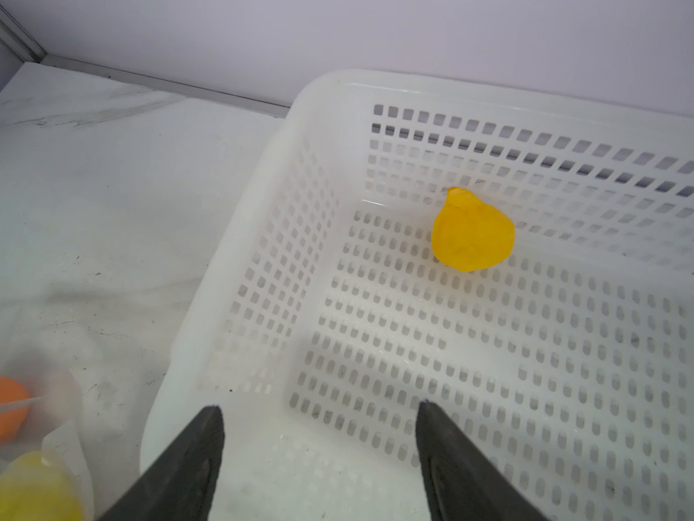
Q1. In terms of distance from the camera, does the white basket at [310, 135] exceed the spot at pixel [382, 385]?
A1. no

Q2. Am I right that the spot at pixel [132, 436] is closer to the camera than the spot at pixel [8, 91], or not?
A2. yes

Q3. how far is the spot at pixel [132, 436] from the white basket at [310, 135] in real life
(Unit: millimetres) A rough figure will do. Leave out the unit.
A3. 271

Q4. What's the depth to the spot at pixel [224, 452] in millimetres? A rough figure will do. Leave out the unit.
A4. 225

